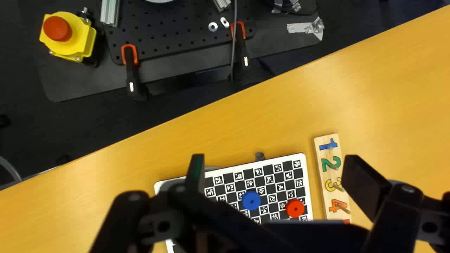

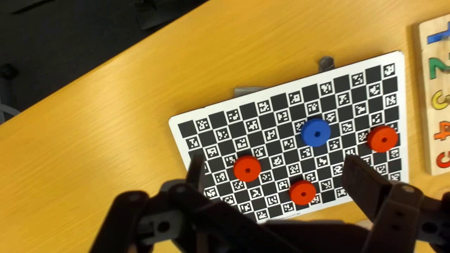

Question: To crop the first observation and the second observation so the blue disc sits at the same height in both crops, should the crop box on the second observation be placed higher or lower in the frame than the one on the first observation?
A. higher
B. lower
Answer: A

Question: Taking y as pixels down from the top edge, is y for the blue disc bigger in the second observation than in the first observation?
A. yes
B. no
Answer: B

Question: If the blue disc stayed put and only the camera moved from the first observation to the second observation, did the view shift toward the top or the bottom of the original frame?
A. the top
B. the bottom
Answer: B

